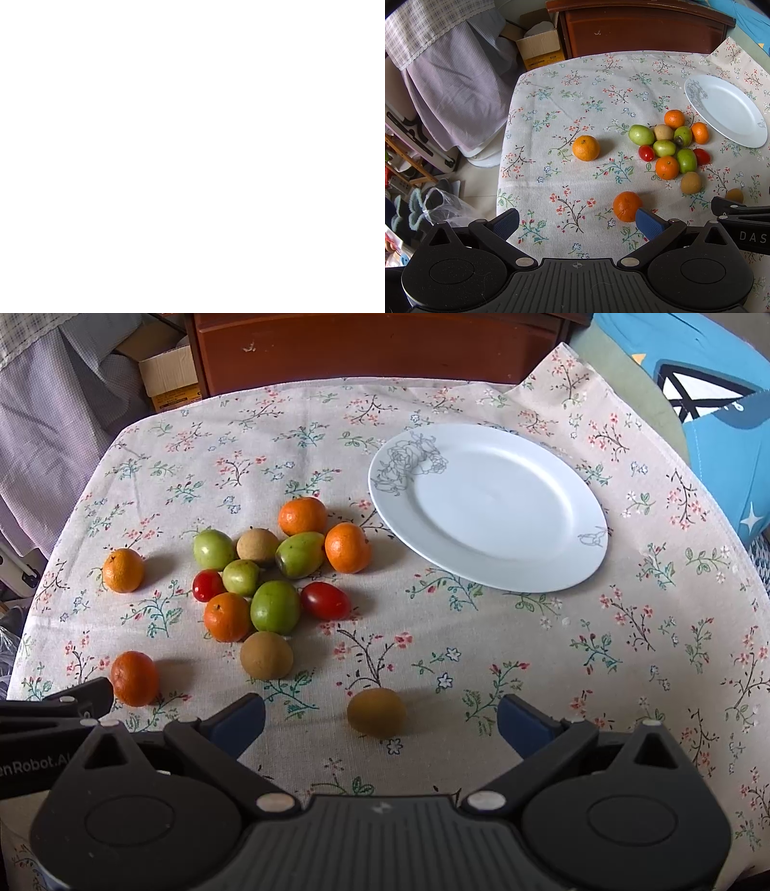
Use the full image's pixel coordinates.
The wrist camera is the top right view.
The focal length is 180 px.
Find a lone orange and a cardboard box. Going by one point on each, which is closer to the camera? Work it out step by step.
Lone orange: at (586, 148), depth ≈ 21.8 cm
Cardboard box: at (539, 46), depth ≈ 43.2 cm
Comparison: 21.8 < 43.2
Closer: lone orange
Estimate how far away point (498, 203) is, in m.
0.220
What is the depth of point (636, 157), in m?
0.230
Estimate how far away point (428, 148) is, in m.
0.532
